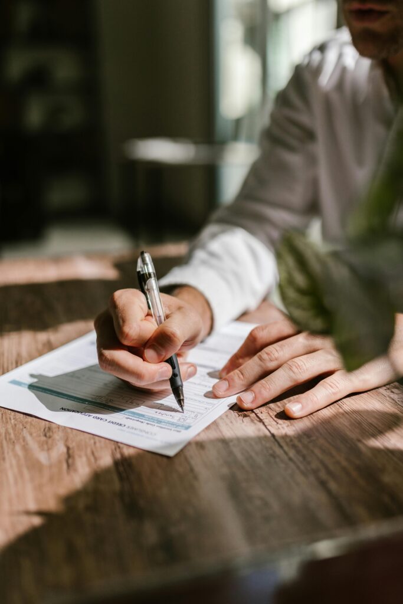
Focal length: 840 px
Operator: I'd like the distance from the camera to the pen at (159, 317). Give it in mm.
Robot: 681 millimetres
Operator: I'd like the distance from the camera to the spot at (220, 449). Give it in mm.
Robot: 568 millimetres
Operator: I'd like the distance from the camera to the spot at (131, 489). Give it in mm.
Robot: 527 millimetres
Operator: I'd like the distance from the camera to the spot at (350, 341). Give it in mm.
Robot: 416 millimetres
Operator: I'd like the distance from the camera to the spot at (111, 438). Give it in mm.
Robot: 582 millimetres
